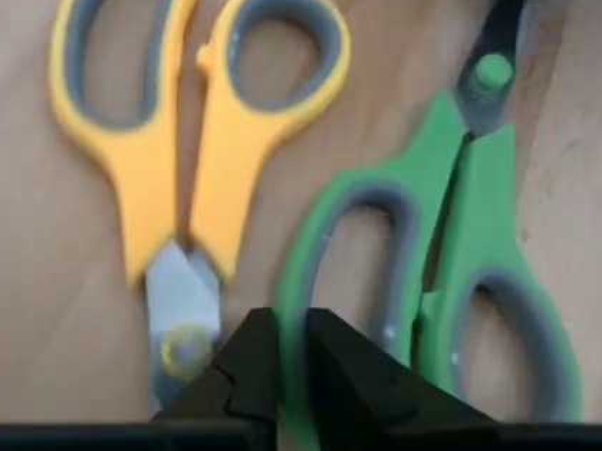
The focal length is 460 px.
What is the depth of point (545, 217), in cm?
11.8
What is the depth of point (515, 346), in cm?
10.8
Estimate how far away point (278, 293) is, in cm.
10.1
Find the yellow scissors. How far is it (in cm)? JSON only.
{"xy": [132, 148], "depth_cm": 9.9}
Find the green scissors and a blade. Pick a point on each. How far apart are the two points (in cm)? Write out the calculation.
Green scissors: pixel (461, 148), depth ≈ 11.5 cm
Blade: pixel (490, 66), depth ≈ 11.8 cm
Offset in the image plane ≈ 2.3 cm
Depth offset = 11.8 - 11.5 = 0.3 cm
Total distance = √(offset in the image plane² + depth offset²) = √(2.3² + 0.3²) = 2.3 cm
